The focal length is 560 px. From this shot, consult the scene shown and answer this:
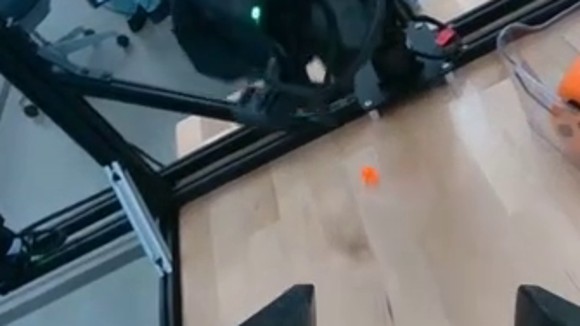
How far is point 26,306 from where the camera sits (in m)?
2.203

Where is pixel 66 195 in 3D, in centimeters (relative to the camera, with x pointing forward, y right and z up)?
(258.8, -95.4, -14.7)

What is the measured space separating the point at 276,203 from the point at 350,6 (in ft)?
1.012

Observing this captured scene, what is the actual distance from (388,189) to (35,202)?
2392mm

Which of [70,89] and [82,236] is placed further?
[82,236]

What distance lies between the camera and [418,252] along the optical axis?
0.558 meters

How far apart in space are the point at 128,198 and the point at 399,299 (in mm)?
367

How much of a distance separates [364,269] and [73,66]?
0.388 meters

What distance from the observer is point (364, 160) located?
26.85 inches

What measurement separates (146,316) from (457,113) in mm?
467

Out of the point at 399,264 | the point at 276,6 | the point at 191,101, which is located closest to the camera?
the point at 276,6

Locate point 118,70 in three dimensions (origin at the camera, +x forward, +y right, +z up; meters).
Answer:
(3.057, -0.852, 0.462)

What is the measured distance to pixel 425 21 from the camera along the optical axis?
2.384 feet

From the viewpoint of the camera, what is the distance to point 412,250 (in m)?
0.563

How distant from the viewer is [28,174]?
112.77 inches

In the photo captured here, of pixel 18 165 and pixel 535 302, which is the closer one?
pixel 535 302

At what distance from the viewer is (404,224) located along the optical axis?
1.935 feet

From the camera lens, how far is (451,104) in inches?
26.58

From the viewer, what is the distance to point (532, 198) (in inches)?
21.04

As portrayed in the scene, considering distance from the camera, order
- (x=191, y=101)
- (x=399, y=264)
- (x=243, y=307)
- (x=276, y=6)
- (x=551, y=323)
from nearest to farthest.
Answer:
(x=551, y=323), (x=276, y=6), (x=399, y=264), (x=243, y=307), (x=191, y=101)

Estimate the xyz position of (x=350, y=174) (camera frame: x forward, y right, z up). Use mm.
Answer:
(678, 75, -14)

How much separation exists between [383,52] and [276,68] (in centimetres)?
28.9

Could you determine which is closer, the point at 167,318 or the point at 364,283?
the point at 364,283
